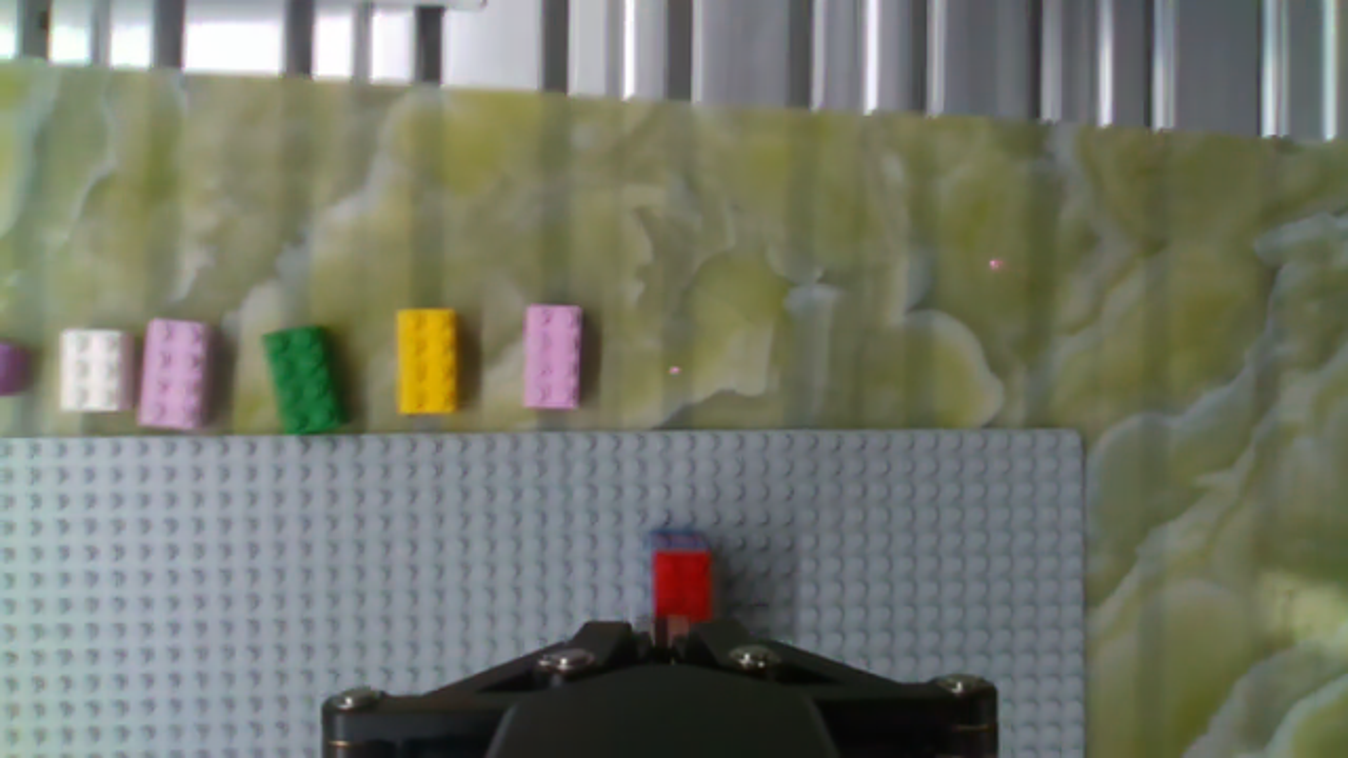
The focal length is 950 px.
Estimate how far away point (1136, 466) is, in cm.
31.5
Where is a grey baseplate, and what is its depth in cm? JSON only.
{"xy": [245, 571], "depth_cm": 29.1}
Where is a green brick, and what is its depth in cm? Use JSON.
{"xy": [298, 346], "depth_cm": 28.3}
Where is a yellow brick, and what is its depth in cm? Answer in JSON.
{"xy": [428, 340], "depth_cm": 28.8}
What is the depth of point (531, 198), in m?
0.300
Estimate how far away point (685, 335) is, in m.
0.304
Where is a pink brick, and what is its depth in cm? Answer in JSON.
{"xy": [550, 318], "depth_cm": 29.1}
